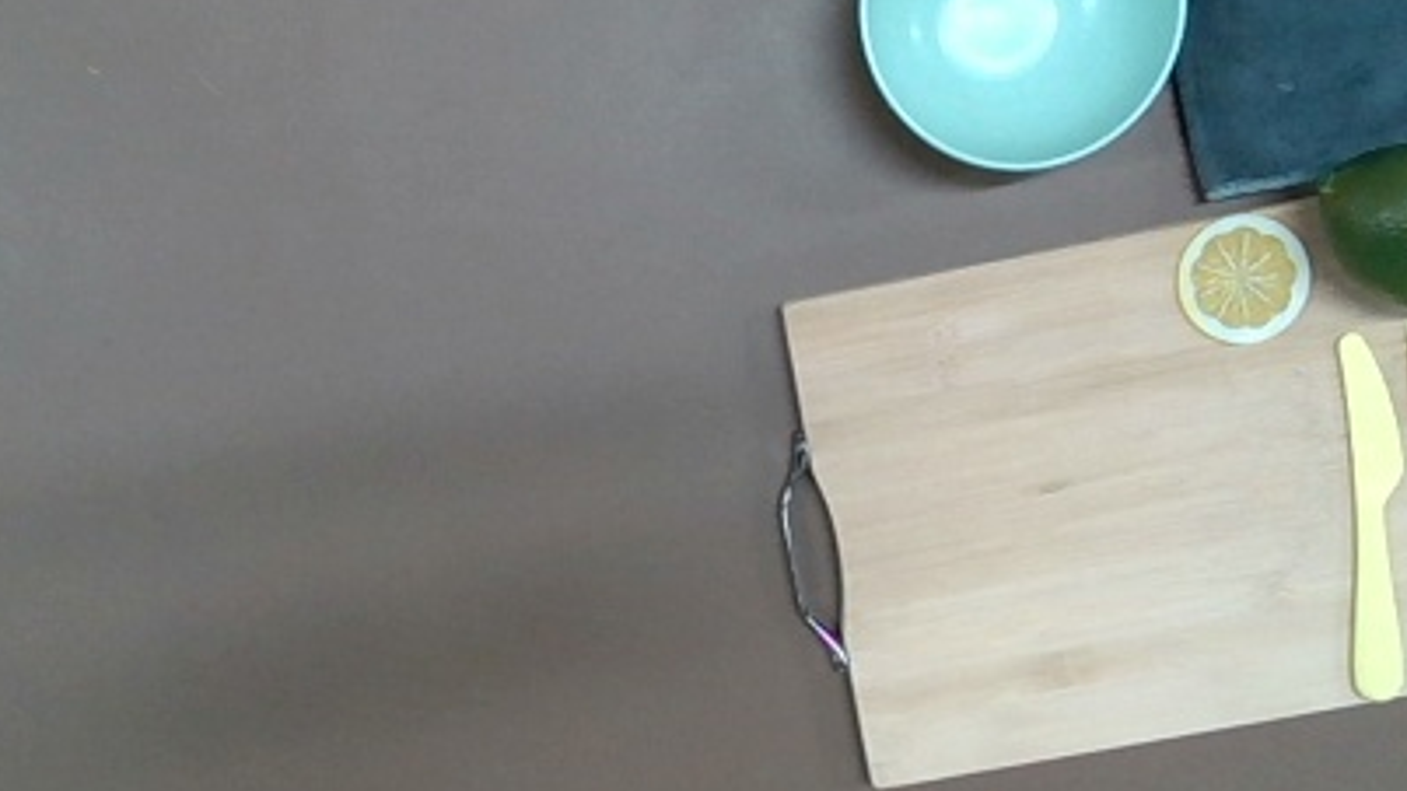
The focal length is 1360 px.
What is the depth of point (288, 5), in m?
0.612
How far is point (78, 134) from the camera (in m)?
0.623
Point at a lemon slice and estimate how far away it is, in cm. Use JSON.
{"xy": [1244, 271], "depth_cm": 60.3}
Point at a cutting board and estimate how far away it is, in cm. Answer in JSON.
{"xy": [1086, 498], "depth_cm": 62.2}
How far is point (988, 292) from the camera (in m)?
0.612
